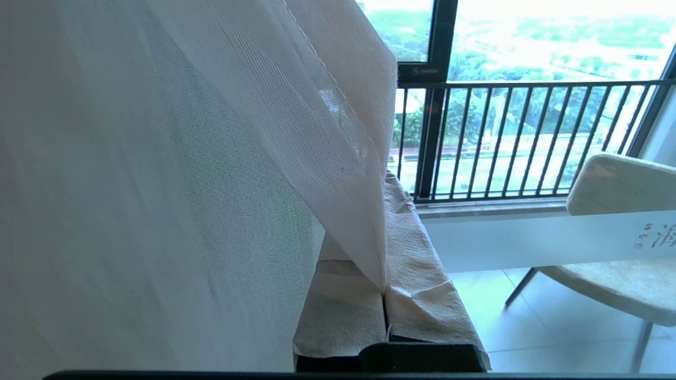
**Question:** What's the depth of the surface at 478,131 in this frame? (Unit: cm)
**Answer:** 194.9 cm.

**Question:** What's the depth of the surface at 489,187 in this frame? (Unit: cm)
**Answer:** 214.0 cm.

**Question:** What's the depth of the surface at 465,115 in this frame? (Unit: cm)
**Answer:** 189.5 cm.

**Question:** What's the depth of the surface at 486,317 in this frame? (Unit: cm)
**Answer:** 176.4 cm.

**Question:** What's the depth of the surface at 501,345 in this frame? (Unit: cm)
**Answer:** 163.1 cm.

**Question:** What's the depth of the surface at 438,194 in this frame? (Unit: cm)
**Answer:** 218.4 cm.

